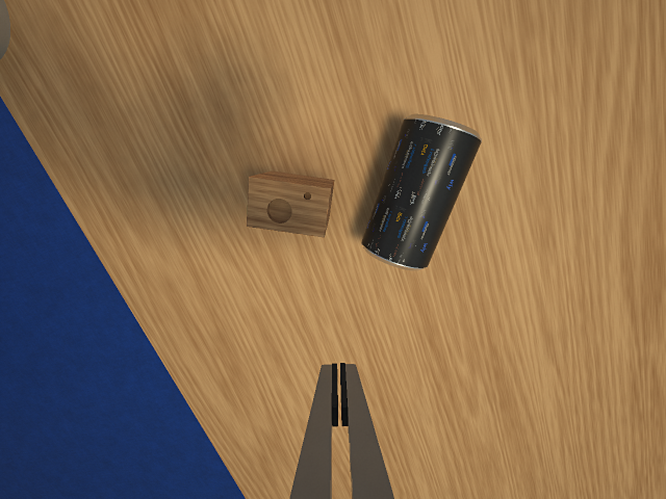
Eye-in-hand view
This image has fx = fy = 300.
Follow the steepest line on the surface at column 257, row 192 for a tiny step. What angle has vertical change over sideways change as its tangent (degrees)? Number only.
0

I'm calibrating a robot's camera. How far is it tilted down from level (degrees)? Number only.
72

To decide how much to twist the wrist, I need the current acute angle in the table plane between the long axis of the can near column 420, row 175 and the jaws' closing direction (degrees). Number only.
72

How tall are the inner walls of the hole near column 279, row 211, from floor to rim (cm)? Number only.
0.6

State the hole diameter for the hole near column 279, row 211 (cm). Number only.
2.0

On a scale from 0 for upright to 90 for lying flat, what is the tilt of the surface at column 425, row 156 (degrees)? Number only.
67

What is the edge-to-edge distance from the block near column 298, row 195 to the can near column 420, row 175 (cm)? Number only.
3.6

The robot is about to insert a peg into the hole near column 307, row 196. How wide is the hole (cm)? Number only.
0.6

